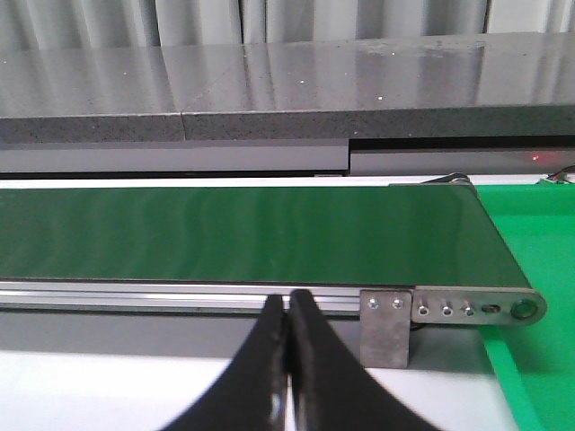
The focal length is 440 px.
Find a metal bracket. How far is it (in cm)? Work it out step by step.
Pixel: (384, 309)
Edges: (361, 328), (410, 328)
Size in the image = 410 - 361 = 49 px
Actual size ≈ 3.2 cm
Depth = focal length * actual size / size in the image = 440 * 3.2 / 49 = 28.7 cm
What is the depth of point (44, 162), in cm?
65.5
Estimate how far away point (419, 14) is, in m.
1.07
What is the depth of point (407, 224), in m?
0.36
